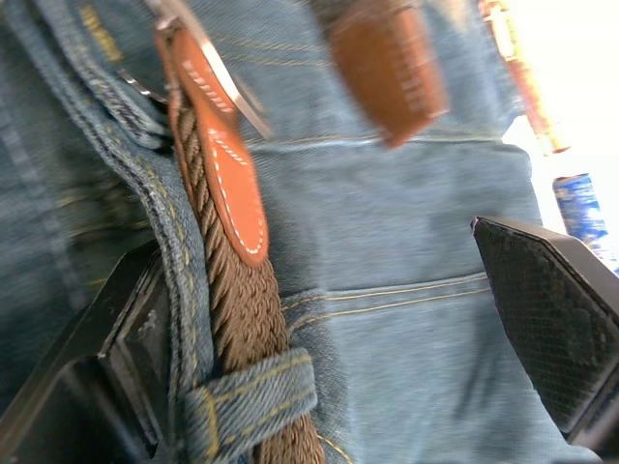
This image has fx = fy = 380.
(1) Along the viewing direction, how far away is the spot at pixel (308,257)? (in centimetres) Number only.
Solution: 14.9
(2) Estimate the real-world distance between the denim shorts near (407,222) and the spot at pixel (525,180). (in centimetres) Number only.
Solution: 9.7
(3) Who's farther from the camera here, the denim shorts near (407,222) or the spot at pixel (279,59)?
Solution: denim shorts near (407,222)
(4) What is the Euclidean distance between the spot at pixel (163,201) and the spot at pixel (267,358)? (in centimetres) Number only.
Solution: 3.7
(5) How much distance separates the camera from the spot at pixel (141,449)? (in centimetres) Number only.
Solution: 6.5
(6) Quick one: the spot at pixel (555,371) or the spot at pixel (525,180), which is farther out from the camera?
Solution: spot at pixel (525,180)
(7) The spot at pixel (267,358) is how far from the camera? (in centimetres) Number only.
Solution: 7.7
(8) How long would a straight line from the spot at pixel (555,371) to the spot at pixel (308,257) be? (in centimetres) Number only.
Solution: 9.3
